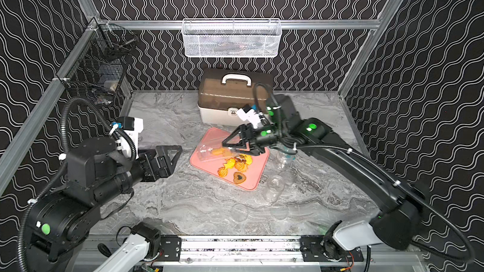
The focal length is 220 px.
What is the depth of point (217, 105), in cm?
103.4
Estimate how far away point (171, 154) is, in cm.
99.0
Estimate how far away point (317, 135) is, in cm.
51.4
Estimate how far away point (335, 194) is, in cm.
87.8
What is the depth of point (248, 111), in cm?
66.5
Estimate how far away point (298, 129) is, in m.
0.534
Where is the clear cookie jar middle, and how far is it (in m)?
(275, 185), 0.898 m
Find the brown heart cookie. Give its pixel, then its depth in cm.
(238, 177), 90.9 cm
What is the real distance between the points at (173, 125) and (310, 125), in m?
0.723
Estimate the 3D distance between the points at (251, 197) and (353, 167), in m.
0.489
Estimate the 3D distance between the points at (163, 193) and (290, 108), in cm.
60.9
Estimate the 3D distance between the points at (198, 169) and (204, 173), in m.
0.033
